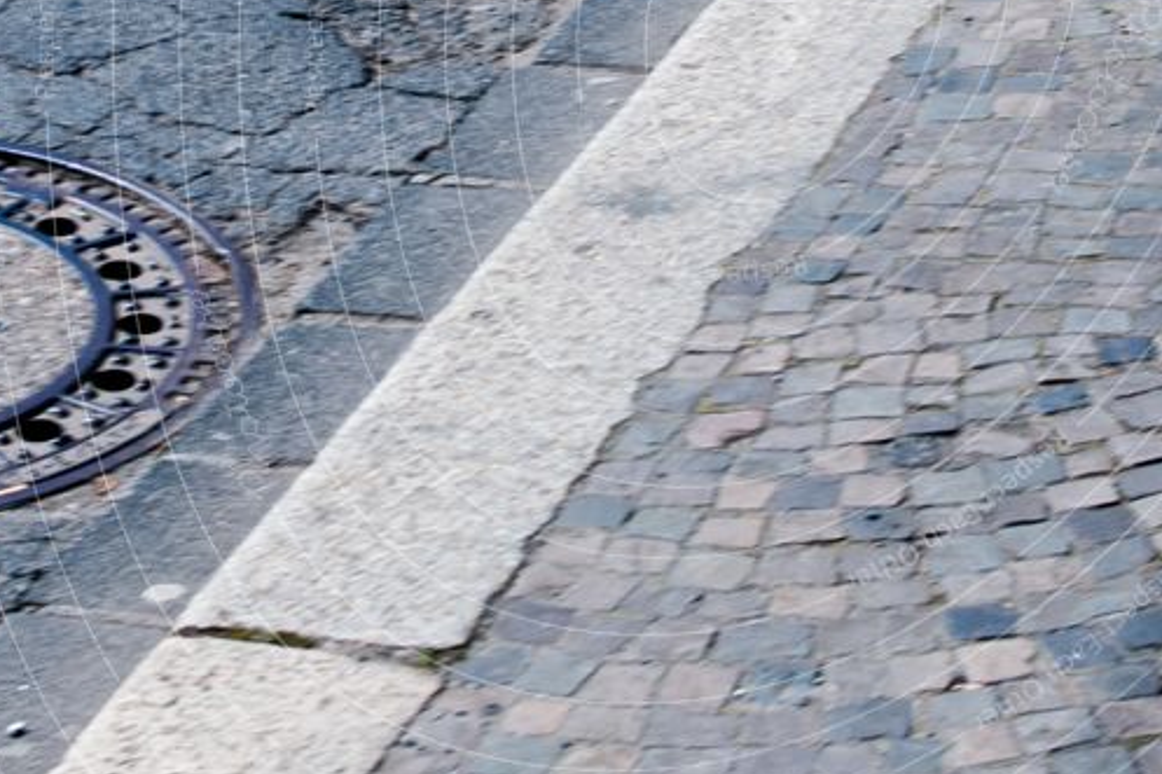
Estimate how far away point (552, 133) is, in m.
5.023
